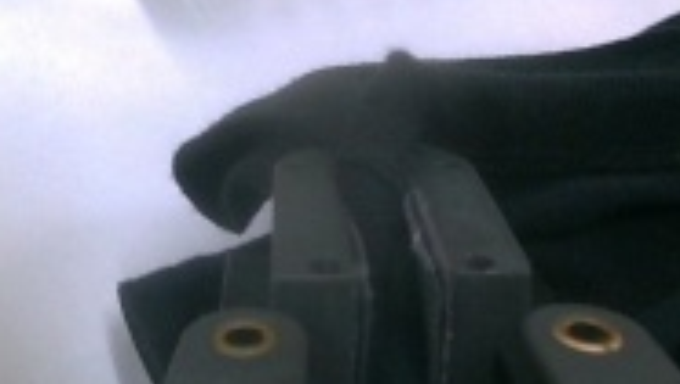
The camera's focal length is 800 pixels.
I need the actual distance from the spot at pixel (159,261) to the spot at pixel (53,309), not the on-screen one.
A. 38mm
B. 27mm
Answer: B
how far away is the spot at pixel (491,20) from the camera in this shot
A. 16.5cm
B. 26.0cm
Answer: B
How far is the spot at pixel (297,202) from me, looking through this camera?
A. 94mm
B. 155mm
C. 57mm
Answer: A
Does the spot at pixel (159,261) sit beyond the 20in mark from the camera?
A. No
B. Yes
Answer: A
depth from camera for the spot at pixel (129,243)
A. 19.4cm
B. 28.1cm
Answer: A
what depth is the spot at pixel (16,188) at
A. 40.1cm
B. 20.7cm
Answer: B
